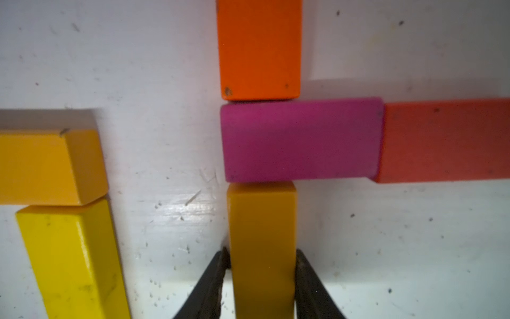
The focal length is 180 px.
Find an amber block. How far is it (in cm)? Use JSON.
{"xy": [262, 220], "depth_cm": 7.4}
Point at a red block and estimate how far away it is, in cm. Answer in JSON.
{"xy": [447, 140], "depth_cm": 6.7}
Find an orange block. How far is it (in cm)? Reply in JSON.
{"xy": [259, 50], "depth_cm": 6.2}
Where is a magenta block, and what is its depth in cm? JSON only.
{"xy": [301, 140], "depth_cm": 6.8}
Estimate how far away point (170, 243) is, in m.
0.094
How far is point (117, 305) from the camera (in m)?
0.095
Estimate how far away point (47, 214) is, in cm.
7.5
